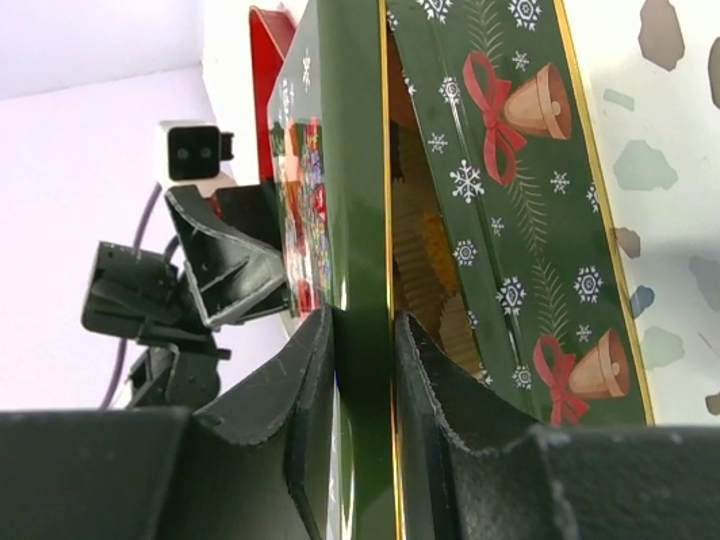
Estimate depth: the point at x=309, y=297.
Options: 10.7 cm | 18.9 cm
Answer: 18.9 cm
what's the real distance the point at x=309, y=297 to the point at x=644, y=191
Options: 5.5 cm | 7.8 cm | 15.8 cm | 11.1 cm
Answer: 11.1 cm
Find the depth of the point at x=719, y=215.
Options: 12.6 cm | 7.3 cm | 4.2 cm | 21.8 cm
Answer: 12.6 cm
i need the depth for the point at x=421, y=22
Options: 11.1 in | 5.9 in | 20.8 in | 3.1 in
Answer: 5.9 in
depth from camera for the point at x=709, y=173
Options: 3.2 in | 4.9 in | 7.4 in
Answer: 4.9 in
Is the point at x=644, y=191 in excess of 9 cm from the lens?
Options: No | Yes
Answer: Yes
